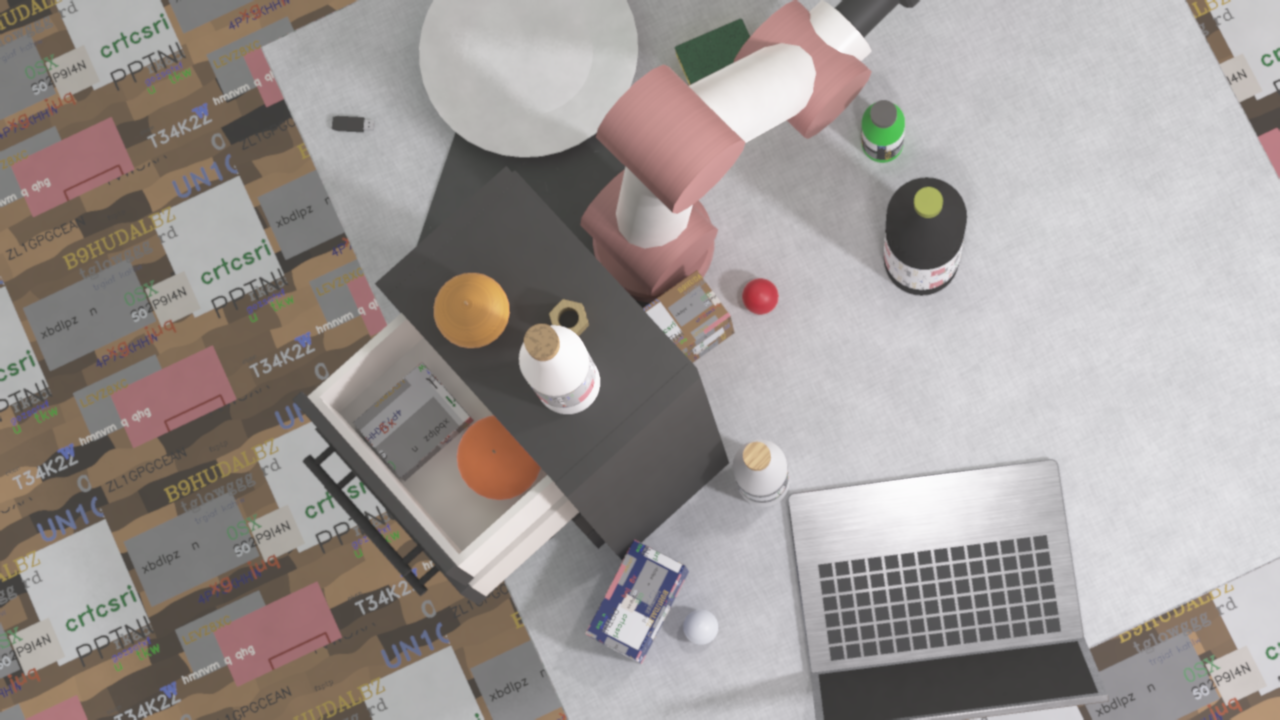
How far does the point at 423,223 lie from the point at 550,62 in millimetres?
244

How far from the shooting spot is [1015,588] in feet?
10.557

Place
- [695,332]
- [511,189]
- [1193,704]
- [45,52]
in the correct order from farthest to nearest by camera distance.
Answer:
[45,52] → [1193,704] → [695,332] → [511,189]

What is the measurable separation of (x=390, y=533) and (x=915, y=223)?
118.9cm

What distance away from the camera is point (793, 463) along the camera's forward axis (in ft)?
10.734

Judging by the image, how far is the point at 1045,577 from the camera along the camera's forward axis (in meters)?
3.216

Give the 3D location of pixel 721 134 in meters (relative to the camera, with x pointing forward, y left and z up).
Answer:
(2.937, -0.085, 0.234)

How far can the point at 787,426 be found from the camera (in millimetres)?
3279

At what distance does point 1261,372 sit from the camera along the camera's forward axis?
324.9 cm

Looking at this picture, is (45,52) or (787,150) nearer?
(787,150)

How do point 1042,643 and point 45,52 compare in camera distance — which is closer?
point 1042,643

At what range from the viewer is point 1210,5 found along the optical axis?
3983 mm

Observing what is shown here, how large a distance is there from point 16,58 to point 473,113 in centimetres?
103.9

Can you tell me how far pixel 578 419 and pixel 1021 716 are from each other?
54.88 inches

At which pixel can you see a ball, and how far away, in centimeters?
[700,627], 320.9 centimeters

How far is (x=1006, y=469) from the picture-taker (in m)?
3.240

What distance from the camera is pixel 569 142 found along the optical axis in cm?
333.0

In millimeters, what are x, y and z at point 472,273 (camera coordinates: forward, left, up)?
(2632, 156, 81)
